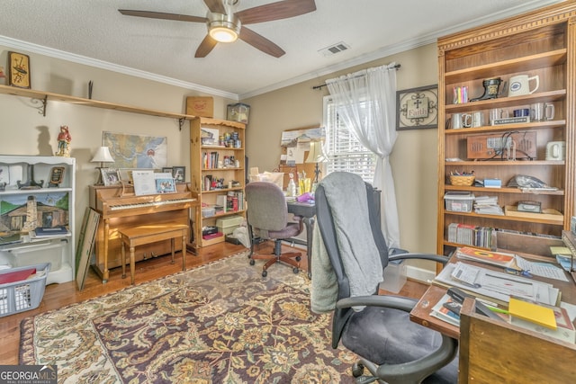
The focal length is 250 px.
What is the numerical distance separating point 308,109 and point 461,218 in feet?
7.41

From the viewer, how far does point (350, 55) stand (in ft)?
9.50

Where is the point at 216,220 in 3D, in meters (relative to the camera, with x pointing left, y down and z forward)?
(1.18, 0.48, 4.19)

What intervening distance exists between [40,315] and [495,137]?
160 inches

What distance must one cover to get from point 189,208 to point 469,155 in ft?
10.9

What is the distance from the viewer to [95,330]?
6.04ft

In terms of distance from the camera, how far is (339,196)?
1233mm

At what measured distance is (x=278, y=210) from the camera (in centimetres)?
268

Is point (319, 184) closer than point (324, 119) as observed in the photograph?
Yes

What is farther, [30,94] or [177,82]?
[177,82]

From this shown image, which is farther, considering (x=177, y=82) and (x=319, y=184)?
(x=177, y=82)

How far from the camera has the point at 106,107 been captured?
10.2 feet

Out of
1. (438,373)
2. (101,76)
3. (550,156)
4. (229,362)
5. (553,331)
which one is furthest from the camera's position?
(101,76)

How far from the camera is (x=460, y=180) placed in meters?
2.24

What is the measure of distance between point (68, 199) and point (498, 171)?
428 cm

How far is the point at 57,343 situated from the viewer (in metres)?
1.70

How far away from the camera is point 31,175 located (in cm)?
263

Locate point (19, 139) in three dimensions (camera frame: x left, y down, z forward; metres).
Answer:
(2.79, -0.54, 2.63)

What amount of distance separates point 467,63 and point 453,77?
21cm

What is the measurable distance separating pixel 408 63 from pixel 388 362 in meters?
2.75

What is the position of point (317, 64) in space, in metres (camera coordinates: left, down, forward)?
(-0.36, -1.58, 3.14)

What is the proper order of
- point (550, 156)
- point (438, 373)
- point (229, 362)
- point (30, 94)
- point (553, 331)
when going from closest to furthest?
point (553, 331), point (438, 373), point (229, 362), point (550, 156), point (30, 94)

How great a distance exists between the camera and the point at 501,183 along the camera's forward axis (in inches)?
86.9
